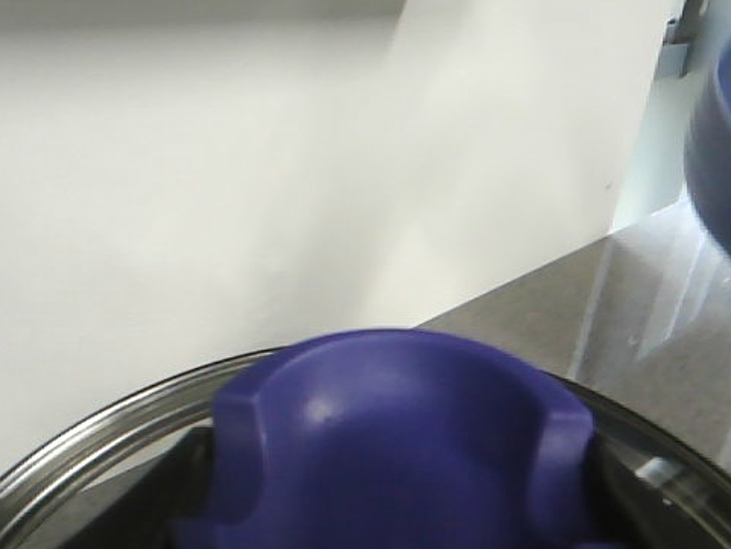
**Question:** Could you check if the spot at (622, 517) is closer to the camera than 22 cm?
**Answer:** Yes.

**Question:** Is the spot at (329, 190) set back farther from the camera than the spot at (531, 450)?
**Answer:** Yes.

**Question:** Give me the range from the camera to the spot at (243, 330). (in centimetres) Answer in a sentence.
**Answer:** It's about 48.9 cm away.

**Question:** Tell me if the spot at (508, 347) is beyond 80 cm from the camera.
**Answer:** No.

